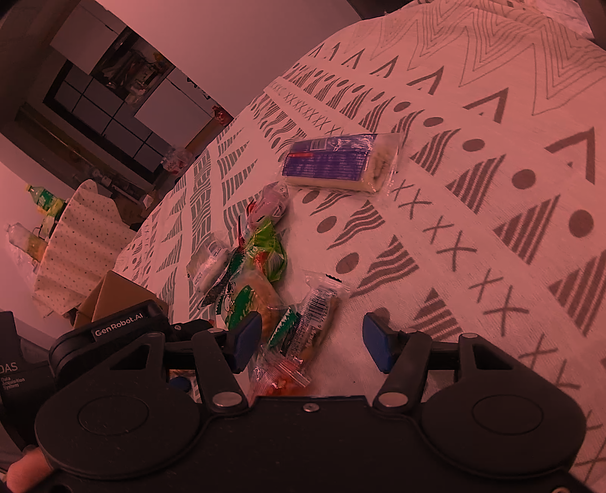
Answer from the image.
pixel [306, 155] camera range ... 25cm
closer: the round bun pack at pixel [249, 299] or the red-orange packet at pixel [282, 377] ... the red-orange packet
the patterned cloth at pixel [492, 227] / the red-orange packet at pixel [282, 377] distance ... 14cm
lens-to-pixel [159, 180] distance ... 285cm
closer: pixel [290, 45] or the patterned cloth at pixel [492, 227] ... the patterned cloth at pixel [492, 227]
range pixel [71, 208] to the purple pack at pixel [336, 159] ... 104cm
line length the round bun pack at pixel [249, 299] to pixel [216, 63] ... 143cm
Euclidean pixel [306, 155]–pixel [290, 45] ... 136cm
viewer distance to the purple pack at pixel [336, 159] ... 22cm
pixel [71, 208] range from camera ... 75cm
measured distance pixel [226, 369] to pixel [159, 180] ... 336cm
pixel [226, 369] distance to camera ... 7cm
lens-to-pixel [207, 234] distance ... 36cm
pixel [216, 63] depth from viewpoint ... 115cm
